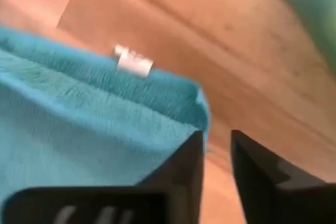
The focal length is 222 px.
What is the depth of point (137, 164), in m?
0.147
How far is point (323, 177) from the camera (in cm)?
16.9
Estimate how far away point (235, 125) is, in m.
0.158
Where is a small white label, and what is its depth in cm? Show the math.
Position in the image: (133, 61)
Endpoints: (114, 54), (150, 68)
Size in pixels = √((150 − 114)² + (68 − 54)²) = 39 px
True size ≈ 2.6 cm
Distance = focal length × true size ÷ size in pixels = 222 × 2.6 ÷ 39 = 14.8 cm
